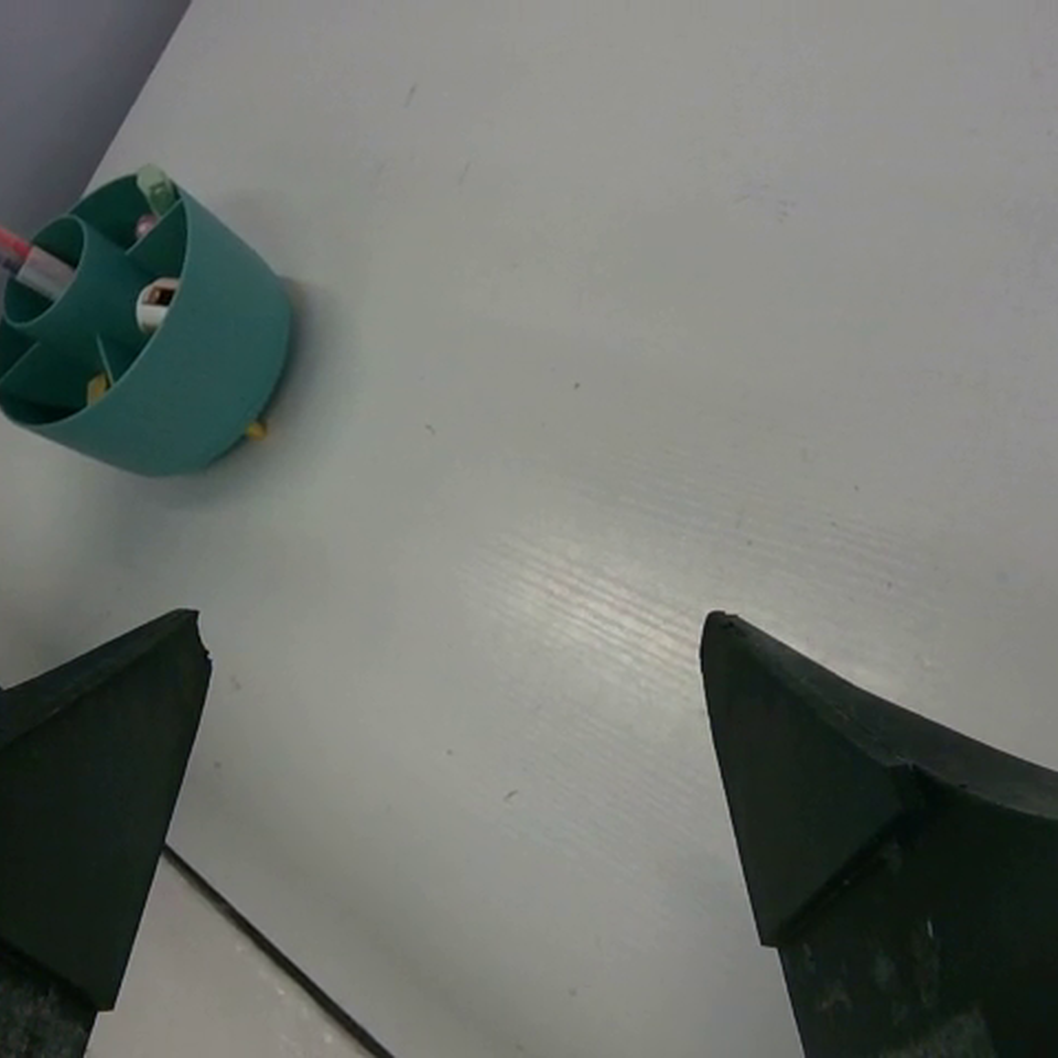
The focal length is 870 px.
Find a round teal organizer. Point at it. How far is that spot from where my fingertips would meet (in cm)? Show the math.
Where the fingertips would meet: pixel (450, 634), depth ≈ 14.9 cm
Round teal organizer: pixel (188, 386), depth ≈ 42.3 cm
Ahead = object depth - fingertip depth = 42.3 - 14.9 = 27.4 cm
Right of the fingertips ≈ -13.9 cm
Down from the fingertips ≈ -8.6 cm
Total distance = √(ahead² + right² + down²) = √(27.4² + (-13.9)² + (-8.6)²) = 31.9 cm
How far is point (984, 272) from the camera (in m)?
0.318
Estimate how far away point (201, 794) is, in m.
0.419
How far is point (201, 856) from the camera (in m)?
0.406
